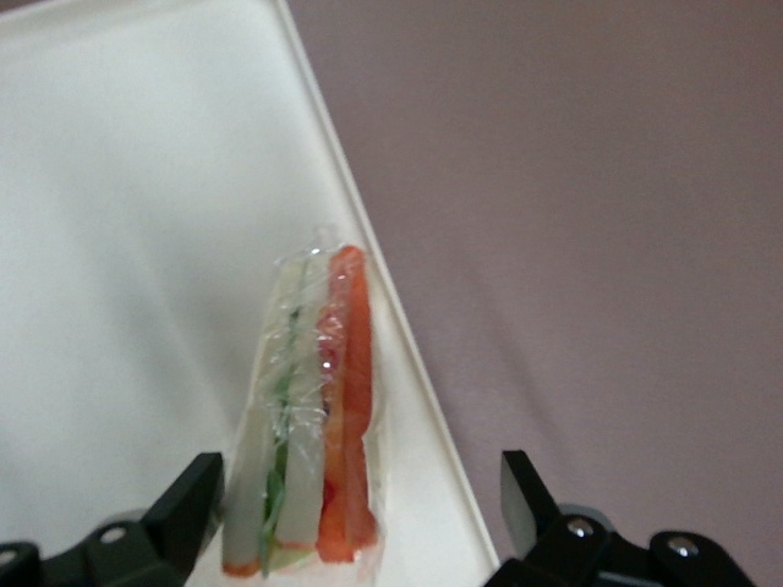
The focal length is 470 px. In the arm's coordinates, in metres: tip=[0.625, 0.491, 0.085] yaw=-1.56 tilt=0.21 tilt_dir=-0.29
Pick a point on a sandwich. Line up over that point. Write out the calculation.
Sandwich: pixel (307, 422)
Going straight down, the gripper lands at: (367, 444)
Gap right in the image: about -0.021 m
Gap up in the image: about 0.010 m
Image right, in the arm's axes = (cos(yaw), sin(yaw)) = (cos(-1.56), sin(-1.56)) = (0.011, -1.000)
Image up, in the arm's axes = (-sin(yaw), cos(yaw)) = (1.000, 0.011)
Move = gap right * image right + gap up * image up = -0.021 * (0.011, -1.000) + 0.010 * (1.000, 0.011) = (0.010, 0.021) m
Goal = tip + move = (0.625, 0.491) + (0.010, 0.021) = (0.635, 0.512) m
Distance to move = sqrt(0.010^2 + 0.021^2) = 0.023 m
Lined up before the move (within 0.02 m)? 0.023 >= 0.02, so no
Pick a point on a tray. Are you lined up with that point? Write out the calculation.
Tray: pixel (124, 245)
Going straight down, the gripper lands at: (367, 444)
Gap right in the image: about -0.125 m
Gap up in the image: about 0.088 m
Image right, in the arm's axes = (cos(yaw), sin(yaw)) = (cos(-1.56), sin(-1.56)) = (0.011, -1.000)
Image up, in the arm's axes = (-sin(yaw), cos(yaw)) = (1.000, 0.011)
Move = gap right * image right + gap up * image up = -0.125 * (0.011, -1.000) + 0.088 * (1.000, 0.011) = (0.087, 0.126) m
Goal = tip + move = (0.625, 0.491) + (0.087, 0.126) = (0.712, 0.617) m
Distance to move = sqrt(0.087^2 + 0.126^2) = 0.153 m
Lined up (within 0.02 m)? 0.153 >= 0.02, so no
